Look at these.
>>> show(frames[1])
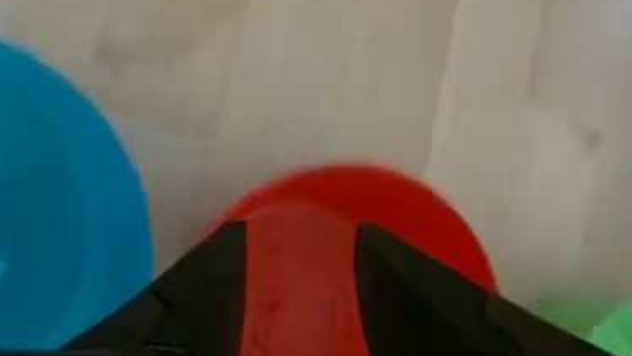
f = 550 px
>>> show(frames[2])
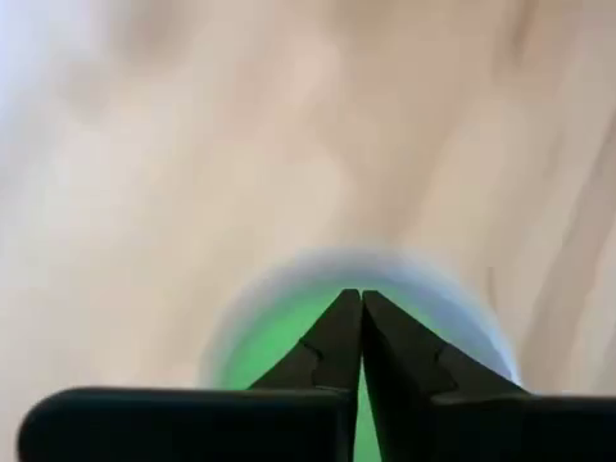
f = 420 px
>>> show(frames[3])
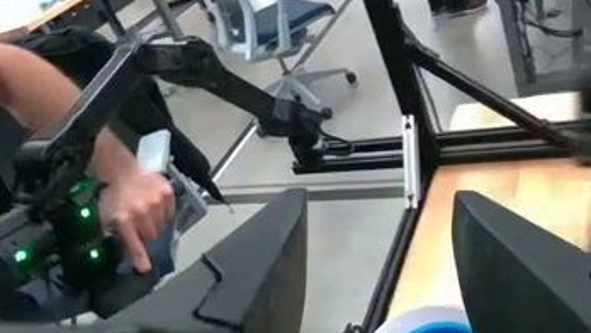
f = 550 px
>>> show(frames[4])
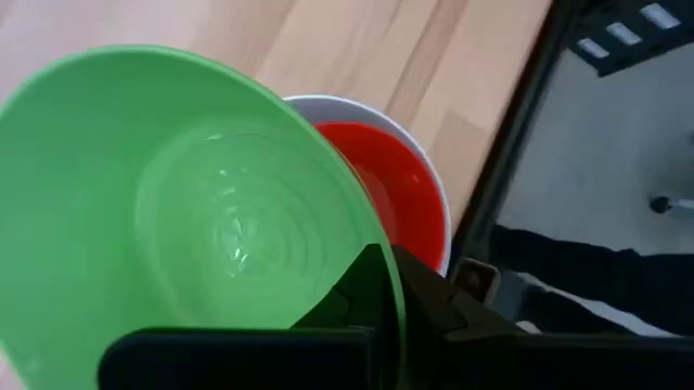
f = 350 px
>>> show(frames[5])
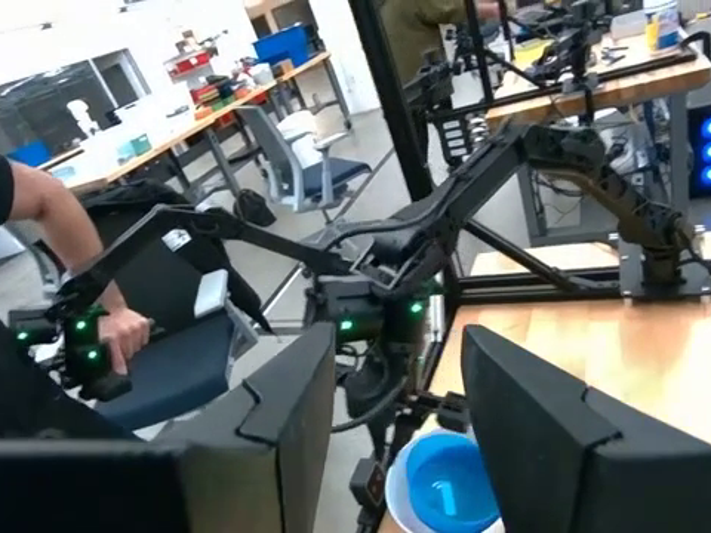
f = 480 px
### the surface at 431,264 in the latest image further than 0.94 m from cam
Nope.

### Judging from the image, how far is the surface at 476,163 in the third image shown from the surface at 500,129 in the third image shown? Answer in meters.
0.076 m.

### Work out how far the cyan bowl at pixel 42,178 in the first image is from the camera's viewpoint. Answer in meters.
0.172 m.

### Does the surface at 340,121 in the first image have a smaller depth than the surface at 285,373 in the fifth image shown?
Nope.

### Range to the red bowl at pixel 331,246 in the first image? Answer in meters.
0.217 m.

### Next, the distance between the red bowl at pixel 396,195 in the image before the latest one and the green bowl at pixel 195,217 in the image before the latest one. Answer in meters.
0.138 m.

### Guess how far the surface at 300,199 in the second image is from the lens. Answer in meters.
0.272 m.

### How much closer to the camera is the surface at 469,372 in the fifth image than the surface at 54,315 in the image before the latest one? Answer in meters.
0.024 m.

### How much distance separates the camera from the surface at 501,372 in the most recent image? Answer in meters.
0.080 m.

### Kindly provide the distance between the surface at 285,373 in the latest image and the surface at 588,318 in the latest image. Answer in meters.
0.815 m.

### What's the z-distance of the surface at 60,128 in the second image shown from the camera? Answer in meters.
0.298 m.

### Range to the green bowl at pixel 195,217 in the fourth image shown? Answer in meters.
0.140 m.

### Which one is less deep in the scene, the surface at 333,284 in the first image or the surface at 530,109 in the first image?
The surface at 333,284 in the first image.

